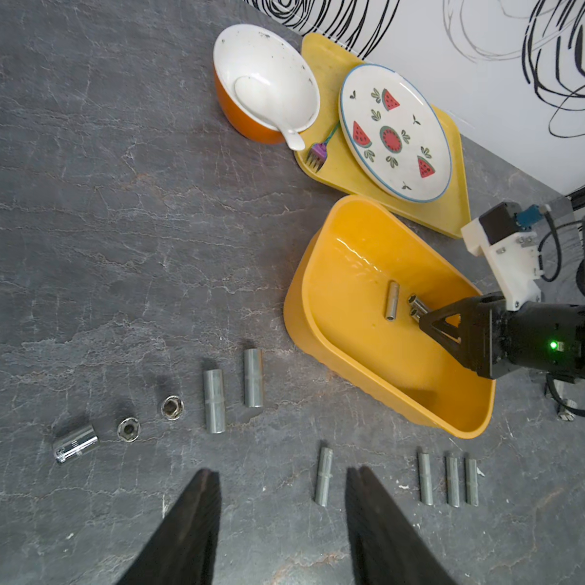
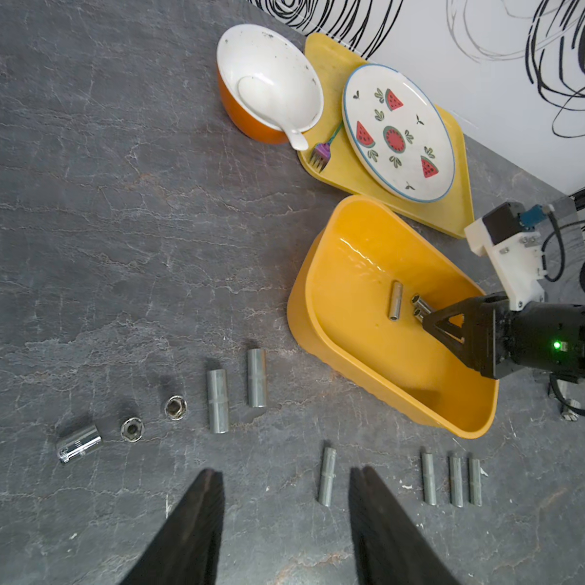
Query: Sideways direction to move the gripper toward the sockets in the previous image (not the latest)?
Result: Right
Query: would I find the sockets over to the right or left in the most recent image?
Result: Right
